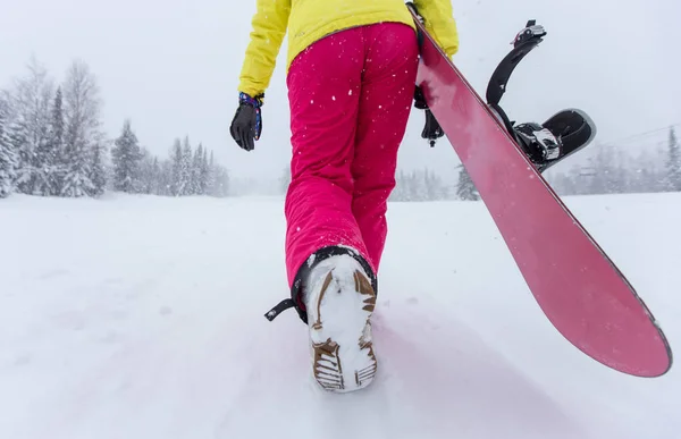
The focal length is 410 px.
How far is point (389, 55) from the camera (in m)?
0.999
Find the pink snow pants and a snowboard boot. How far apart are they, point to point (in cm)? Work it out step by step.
Pink snow pants: pixel (346, 138), depth ≈ 100.6 cm
Snowboard boot: pixel (341, 323), depth ≈ 72.3 cm
Offset across the image ≈ 38.7 cm
Depth offset = 100.6 − 72.3 = 28.3 cm
Straight-line distance = √(offset across the image² + depth offset²) = √(38.7² + 28.3²) = 47.9 cm
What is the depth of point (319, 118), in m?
0.974
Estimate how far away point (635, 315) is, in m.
0.653
